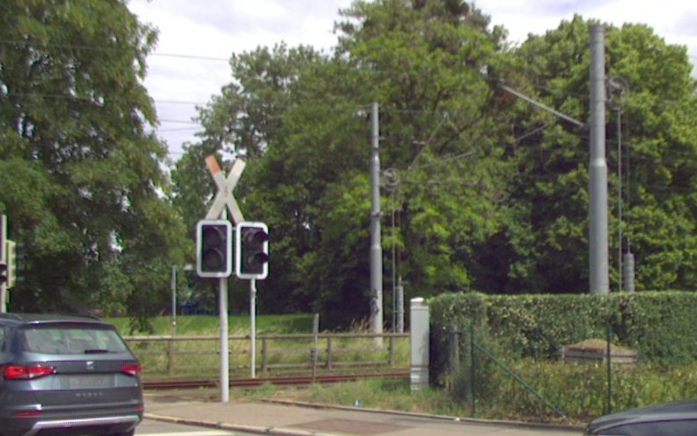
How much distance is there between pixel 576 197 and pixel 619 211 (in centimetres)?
257

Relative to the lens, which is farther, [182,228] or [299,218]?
[299,218]

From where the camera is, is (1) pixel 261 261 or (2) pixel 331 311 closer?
(1) pixel 261 261

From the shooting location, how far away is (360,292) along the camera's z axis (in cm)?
4335

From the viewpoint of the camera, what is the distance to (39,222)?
95.8ft

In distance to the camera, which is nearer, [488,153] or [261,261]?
[261,261]

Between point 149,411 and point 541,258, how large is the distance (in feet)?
110

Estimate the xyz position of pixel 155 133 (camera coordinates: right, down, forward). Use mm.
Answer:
(-7132, -3003, 33000)

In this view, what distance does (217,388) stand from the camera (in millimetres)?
19007

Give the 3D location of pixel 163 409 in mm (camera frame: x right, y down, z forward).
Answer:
(-2072, 2092, 9688)

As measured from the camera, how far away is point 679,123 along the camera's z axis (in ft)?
135

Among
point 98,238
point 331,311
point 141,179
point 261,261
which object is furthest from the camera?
point 331,311

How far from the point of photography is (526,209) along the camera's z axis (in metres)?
43.1

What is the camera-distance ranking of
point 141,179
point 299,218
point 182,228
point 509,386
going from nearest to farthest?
point 509,386
point 182,228
point 141,179
point 299,218

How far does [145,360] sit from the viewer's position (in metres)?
9.41

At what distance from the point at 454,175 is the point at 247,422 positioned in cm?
2354

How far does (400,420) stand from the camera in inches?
489

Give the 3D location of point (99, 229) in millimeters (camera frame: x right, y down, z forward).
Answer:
(-8726, 437, 30952)

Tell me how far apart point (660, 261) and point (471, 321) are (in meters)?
28.5

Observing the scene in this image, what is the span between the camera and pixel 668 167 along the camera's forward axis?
43.0 meters

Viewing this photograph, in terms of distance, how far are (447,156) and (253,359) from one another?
18.2 metres

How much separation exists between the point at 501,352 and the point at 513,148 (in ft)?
124

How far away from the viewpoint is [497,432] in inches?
430
